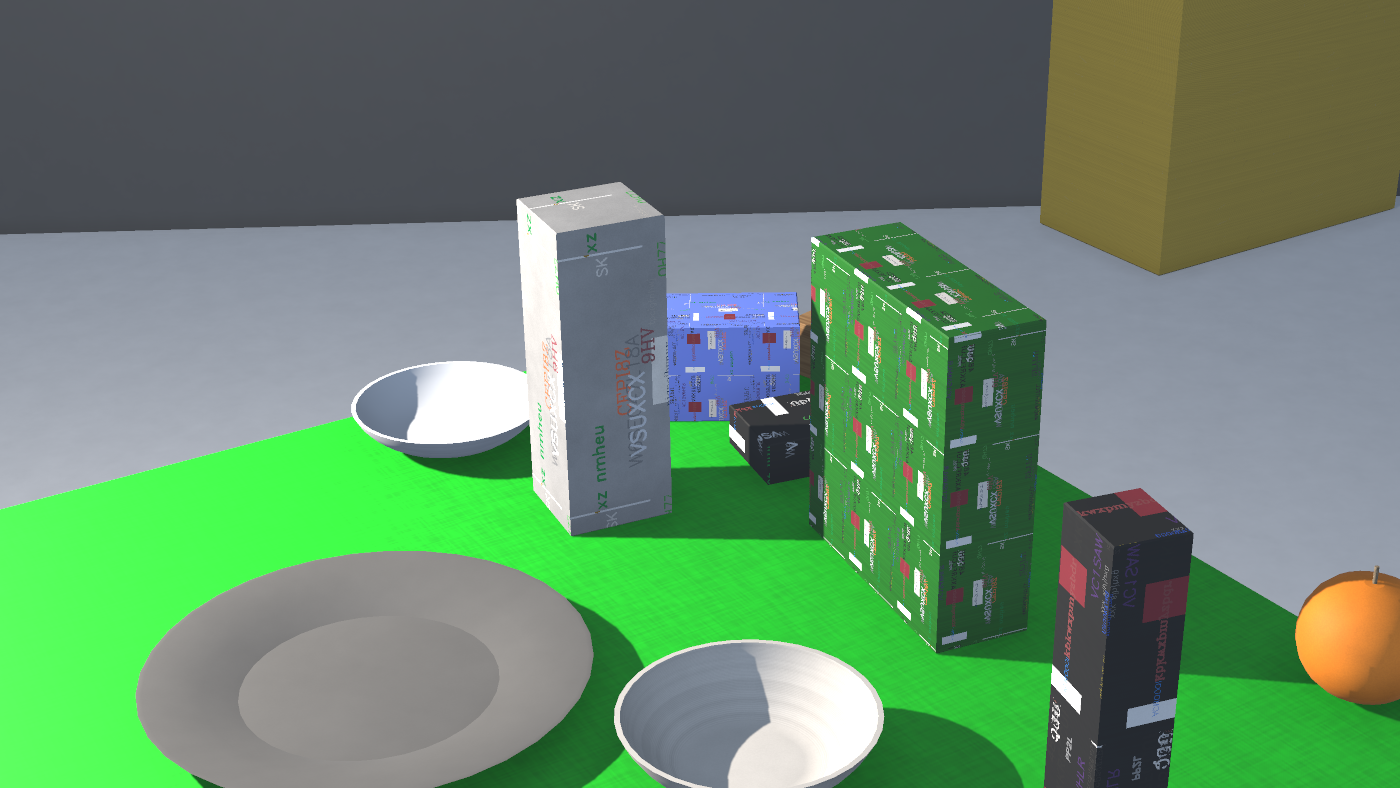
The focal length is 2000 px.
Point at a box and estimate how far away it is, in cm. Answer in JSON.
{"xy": [596, 355], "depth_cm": 122.6}
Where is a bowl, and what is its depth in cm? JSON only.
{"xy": [444, 408], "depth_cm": 143.1}
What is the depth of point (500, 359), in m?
3.673
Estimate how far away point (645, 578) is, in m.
1.222
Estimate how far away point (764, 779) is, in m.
1.030
